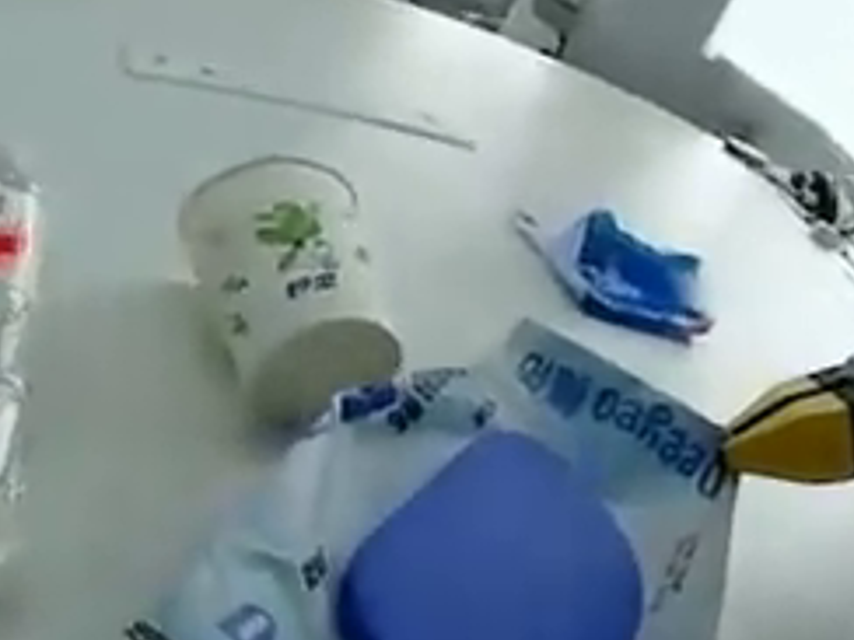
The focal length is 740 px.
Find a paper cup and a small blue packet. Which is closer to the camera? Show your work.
Paper cup: at (295, 288), depth ~ 23.5 cm
Small blue packet: at (621, 264), depth ~ 46.2 cm
Compare the depths: 23.5 < 46.2
Closer to the camera: paper cup
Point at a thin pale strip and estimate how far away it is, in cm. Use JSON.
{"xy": [306, 96], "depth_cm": 52.3}
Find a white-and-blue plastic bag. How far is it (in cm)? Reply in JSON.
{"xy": [274, 564], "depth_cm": 14.4}
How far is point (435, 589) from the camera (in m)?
0.17
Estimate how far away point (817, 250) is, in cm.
101.8
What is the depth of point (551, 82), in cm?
98.9
